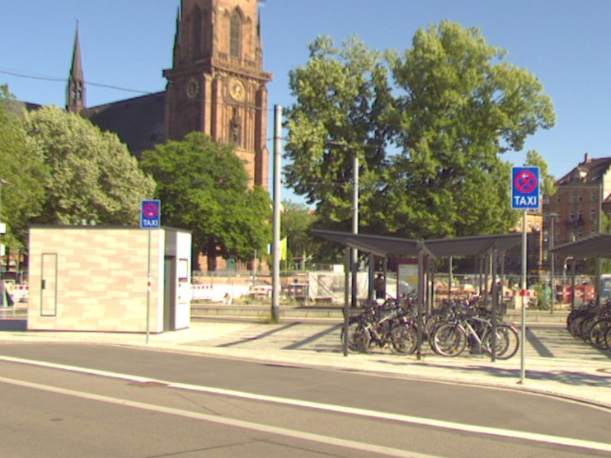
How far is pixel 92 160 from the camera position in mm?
75370

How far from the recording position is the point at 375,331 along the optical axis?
688 inches

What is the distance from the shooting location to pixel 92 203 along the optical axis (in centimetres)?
7330

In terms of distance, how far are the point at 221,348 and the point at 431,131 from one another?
42679 mm

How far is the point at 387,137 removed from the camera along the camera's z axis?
2632 inches

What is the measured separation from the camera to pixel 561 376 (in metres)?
14.1

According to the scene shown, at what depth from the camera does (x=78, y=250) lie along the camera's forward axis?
2282 centimetres

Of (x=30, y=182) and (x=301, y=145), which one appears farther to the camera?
(x=30, y=182)

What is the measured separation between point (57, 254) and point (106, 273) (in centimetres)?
147

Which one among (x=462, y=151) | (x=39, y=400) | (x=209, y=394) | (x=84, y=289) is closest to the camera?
(x=39, y=400)

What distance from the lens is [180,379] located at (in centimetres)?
1315

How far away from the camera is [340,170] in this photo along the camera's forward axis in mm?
61591

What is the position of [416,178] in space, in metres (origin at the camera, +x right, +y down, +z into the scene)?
(8.01, -3.51, 58.33)

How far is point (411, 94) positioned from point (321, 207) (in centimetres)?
1098

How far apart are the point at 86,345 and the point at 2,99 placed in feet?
177

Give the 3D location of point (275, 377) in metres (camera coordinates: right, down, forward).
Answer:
(-0.46, 2.31, 13.17)

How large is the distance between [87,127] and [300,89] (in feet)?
78.7

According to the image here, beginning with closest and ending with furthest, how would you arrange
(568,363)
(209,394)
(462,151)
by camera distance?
1. (209,394)
2. (568,363)
3. (462,151)

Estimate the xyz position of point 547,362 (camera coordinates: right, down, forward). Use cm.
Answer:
(496, 266, 1649)

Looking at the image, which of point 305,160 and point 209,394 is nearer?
point 209,394

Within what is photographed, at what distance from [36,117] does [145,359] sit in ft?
207

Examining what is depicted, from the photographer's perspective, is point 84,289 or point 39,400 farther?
point 84,289

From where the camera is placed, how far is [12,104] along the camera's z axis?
69.2m
